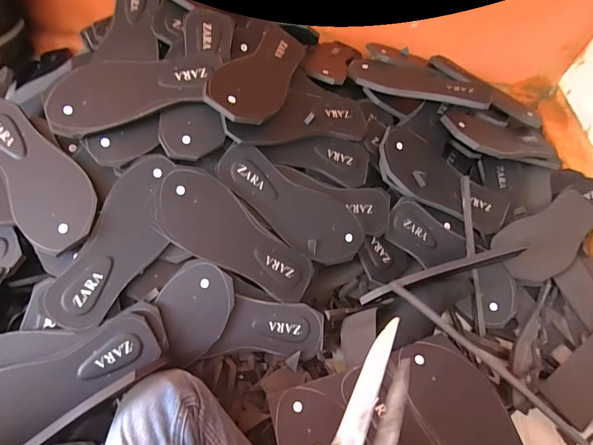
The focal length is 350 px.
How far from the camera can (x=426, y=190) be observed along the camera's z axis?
0.61m

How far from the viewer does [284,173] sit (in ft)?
1.75

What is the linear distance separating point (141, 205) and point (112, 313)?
0.498ft

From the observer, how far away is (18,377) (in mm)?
392

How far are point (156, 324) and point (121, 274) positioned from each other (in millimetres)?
81

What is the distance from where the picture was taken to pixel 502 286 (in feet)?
1.95

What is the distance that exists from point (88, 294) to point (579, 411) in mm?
689

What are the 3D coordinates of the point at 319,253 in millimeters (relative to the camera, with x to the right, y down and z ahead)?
(33, 47, 533)

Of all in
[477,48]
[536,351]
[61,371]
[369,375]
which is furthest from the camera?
[477,48]

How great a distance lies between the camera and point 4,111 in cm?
45.5

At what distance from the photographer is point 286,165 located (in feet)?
1.77

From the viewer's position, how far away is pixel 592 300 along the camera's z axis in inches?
23.37

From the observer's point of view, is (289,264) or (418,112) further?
(418,112)

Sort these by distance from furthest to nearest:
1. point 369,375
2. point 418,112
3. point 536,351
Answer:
1. point 418,112
2. point 536,351
3. point 369,375

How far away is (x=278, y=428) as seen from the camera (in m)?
0.43

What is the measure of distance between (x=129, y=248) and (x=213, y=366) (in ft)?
0.66

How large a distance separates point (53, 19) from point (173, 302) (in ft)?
2.73

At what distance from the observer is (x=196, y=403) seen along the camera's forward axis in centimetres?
39.5

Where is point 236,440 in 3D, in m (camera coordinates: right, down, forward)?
(-0.074, 0.263, 0.417)

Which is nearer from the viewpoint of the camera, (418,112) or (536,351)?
(536,351)

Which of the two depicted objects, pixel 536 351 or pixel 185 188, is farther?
pixel 536 351

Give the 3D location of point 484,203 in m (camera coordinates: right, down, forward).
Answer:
(0.322, -0.034, 0.636)

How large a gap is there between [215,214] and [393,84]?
0.41m
